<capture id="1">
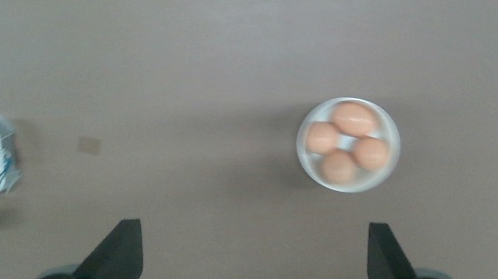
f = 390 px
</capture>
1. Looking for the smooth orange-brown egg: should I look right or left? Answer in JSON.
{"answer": "right"}
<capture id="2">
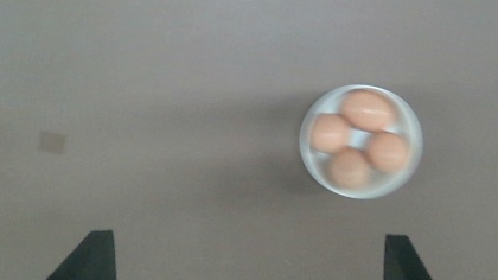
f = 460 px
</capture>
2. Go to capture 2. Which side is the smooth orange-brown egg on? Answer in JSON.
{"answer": "right"}
